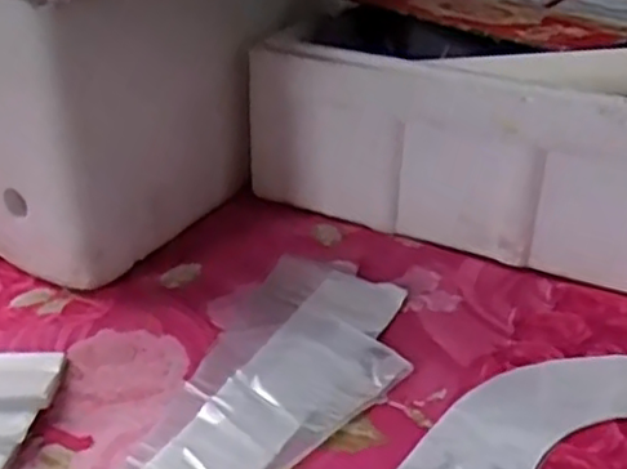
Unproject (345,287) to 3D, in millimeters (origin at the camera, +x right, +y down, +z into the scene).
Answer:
(25, 42, 643)

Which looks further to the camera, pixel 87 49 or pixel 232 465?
pixel 87 49

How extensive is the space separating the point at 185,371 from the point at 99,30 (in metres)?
0.235

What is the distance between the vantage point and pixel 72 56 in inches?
21.54

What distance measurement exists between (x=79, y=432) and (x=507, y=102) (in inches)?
14.99

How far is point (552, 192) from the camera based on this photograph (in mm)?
635

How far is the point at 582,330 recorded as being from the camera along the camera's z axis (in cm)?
60.8

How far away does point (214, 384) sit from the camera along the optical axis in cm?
54.9

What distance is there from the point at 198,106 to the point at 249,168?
96 millimetres

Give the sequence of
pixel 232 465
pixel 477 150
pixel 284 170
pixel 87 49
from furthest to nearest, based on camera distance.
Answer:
pixel 284 170 > pixel 477 150 > pixel 87 49 > pixel 232 465

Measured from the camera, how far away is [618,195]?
60.7cm

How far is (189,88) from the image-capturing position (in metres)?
0.648

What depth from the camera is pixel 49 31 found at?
53.0cm

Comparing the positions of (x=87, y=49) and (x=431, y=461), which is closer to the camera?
(x=431, y=461)

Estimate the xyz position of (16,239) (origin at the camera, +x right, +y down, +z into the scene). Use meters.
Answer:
(-0.229, 0.004, 0.640)

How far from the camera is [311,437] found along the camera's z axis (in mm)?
509

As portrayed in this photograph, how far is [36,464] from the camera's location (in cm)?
48.7

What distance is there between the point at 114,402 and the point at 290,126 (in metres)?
0.285

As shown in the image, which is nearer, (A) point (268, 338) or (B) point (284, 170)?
(A) point (268, 338)

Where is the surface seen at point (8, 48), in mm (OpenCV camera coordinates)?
(-199, -122, 544)

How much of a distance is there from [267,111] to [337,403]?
285 mm

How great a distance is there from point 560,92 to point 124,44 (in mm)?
318

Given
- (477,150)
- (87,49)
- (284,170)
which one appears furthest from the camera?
(284,170)
